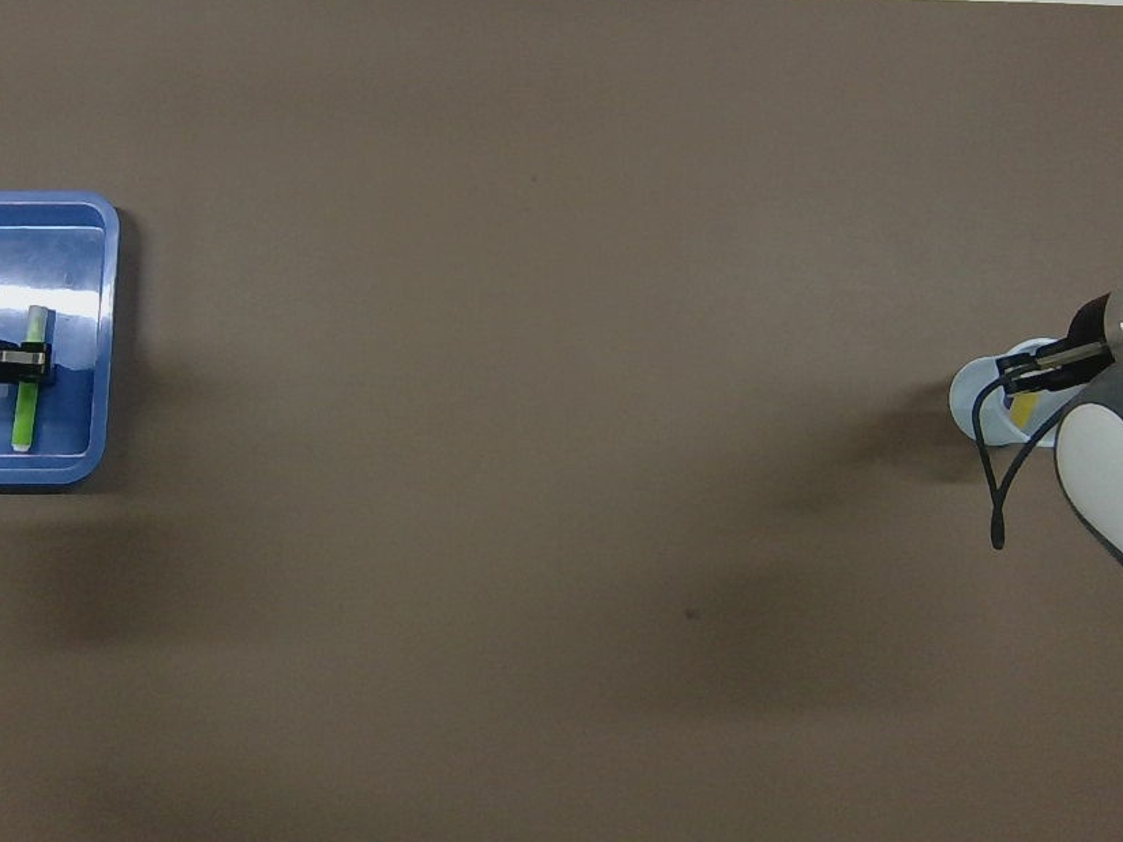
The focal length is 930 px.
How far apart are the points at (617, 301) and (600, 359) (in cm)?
5.7
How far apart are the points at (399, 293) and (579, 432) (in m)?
0.216
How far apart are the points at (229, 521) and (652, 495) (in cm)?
39.0
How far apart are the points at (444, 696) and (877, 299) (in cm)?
54.8
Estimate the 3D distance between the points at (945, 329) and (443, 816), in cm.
64.3
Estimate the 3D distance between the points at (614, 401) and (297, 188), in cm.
36.6
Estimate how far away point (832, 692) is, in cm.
84.3
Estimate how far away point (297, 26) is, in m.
0.927
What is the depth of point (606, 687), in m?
0.843
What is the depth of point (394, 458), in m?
0.861
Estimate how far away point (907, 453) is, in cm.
87.6
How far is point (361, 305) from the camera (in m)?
0.887
